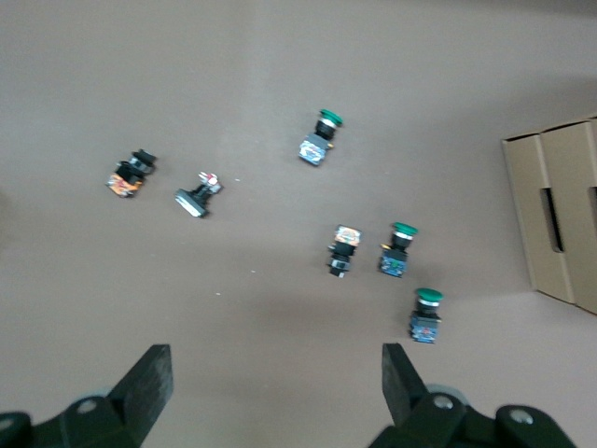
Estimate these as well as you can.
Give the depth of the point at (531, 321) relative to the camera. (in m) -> Estimated at 0.564 metres.
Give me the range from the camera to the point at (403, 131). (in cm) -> I'd estimate 54.6 centimetres.
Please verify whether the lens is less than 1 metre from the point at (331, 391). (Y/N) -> Y
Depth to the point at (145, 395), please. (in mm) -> I'd estimate 125 millimetres.
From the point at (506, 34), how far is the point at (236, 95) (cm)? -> About 41.1 centimetres.
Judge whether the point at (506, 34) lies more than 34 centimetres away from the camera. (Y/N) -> Y
